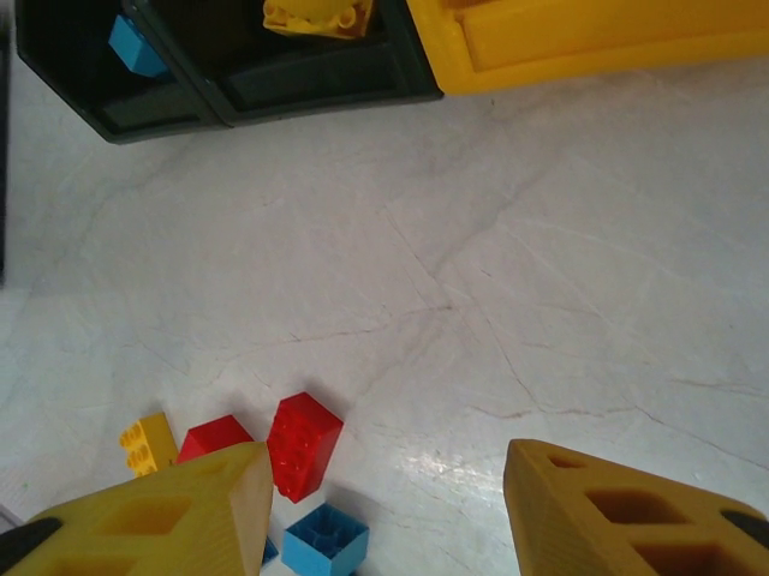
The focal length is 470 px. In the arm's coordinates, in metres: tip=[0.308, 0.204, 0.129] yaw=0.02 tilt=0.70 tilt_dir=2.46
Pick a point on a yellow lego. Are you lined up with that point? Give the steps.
Yellow lego: pixel (148, 443)
Going straight down, the gripper lands at: (543, 366)
Gap right in the picture: about -0.268 m
Gap up in the picture: about -0.078 m
Picture right, in the arm's axes = (cos(yaw), sin(yaw)) = (cos(0.02), sin(0.02)) = (1.000, 0.020)
Picture up, in the arm's axes = (-sin(yaw), cos(yaw)) = (-0.020, 1.000)
Move = gap right * picture right + gap up * picture up = -0.268 * (1.000, 0.020) + (-0.078) * (-0.020, 1.000) = (-0.266, -0.083) m
New position = tip + move = (0.308, 0.204) + (-0.266, -0.083) = (0.042, 0.121) m
Distance to move = sqrt((-0.266)^2 + (-0.083)^2) = 0.279 m
Lined up (within 0.02 m)? 0.279 >= 0.02, so no
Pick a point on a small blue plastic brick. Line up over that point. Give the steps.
Small blue plastic brick: pixel (327, 545)
Going straight down, the gripper lands at: (543, 366)
Gap right in the picture: about -0.102 m
Gap up in the picture: about -0.098 m
Picture right, in the arm's axes = (cos(yaw), sin(yaw)) = (cos(0.02), sin(0.02)) = (1.000, 0.020)
Picture up, in the arm's axes = (-sin(yaw), cos(yaw)) = (-0.020, 1.000)
Move = gap right * picture right + gap up * picture up = -0.102 * (1.000, 0.020) + (-0.098) * (-0.020, 1.000) = (-0.100, -0.100) m
New position = tip + move = (0.308, 0.204) + (-0.100, -0.100) = (0.208, 0.104) m
Distance to move = sqrt((-0.100)^2 + (-0.100)^2) = 0.141 m
Lined up before moving (within 0.02 m)? 0.141 >= 0.02, so no
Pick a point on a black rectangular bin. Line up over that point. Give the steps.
Black rectangular bin: pixel (255, 72)
Going straight down, the gripper lands at: (543, 366)
Gap right in the picture: about -0.110 m
Gap up in the picture: about 0.128 m
Picture right, in the arm's axes = (cos(yaw), sin(yaw)) = (cos(0.02), sin(0.02)) = (1.000, 0.020)
Picture up, in the arm's axes = (-sin(yaw), cos(yaw)) = (-0.020, 1.000)
Move = gap right * picture right + gap up * picture up = -0.110 * (1.000, 0.020) + 0.128 * (-0.020, 1.000) = (-0.113, 0.126) m
New position = tip + move = (0.308, 0.204) + (-0.113, 0.126) = (0.195, 0.330) m
Distance to move = sqrt((-0.113)^2 + 0.126^2) = 0.169 m
Lined up before moving (within 0.02 m)? 0.169 >= 0.02, so no
